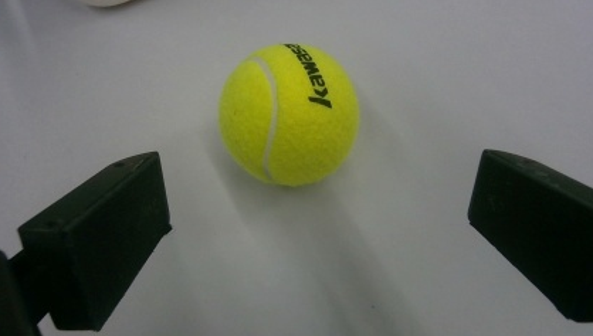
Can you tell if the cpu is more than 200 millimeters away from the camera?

I'd need a view that shows the cpu, and this one doesn't.

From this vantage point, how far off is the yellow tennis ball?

Close to 120 millimeters.

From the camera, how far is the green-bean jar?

The camera can't see the green-bean jar from here.

